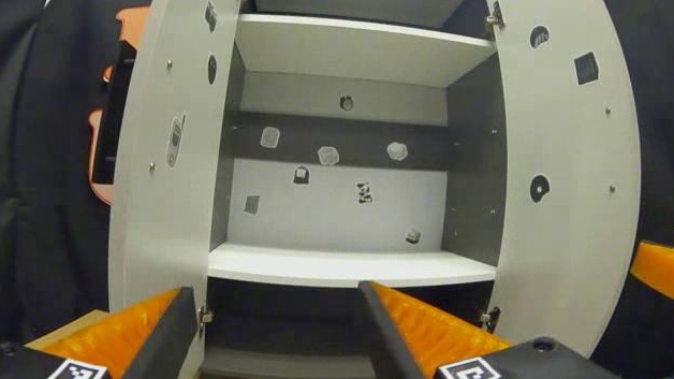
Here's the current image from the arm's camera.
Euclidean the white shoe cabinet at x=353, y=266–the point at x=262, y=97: 47.0 cm.
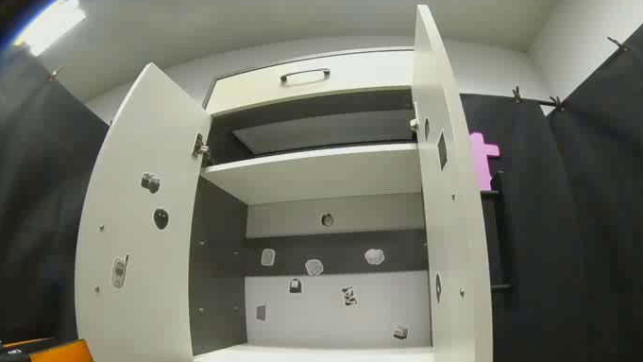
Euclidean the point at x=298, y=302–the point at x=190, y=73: 225.1 cm.
